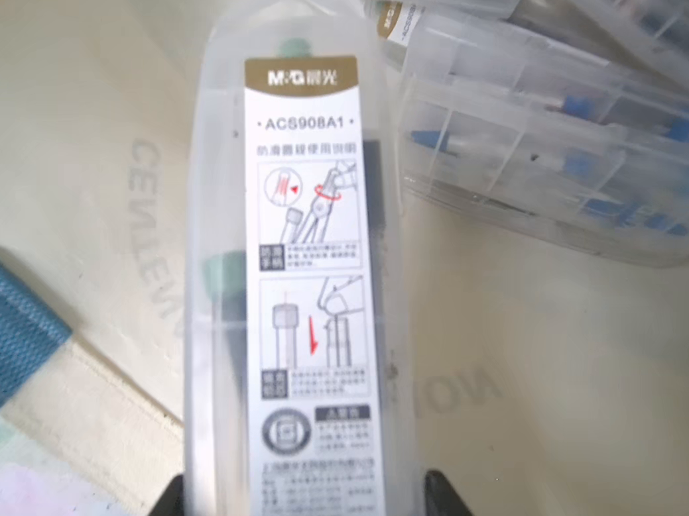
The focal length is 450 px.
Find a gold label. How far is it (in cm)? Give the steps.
Location: (302, 77)
Edge pixels: (245, 78), (358, 75)
Size in the image = sqrt((358 - 245)^2 + (78 - 75)^2) = 113 px
True size ≈ 2.2 cm
Depth = focal length * true size / size in the image = 450 * 2.2 / 113 = 8.8 cm
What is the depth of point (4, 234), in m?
0.122
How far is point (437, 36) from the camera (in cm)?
19.4
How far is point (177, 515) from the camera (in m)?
0.071
